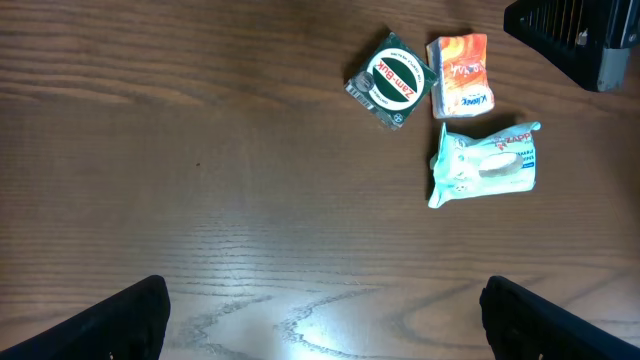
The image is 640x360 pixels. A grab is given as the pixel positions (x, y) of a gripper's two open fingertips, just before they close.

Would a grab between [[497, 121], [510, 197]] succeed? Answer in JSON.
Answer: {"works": true}

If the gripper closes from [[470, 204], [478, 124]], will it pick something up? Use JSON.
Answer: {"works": true}

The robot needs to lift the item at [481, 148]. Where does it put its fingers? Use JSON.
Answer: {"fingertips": [[476, 123], [477, 204]]}

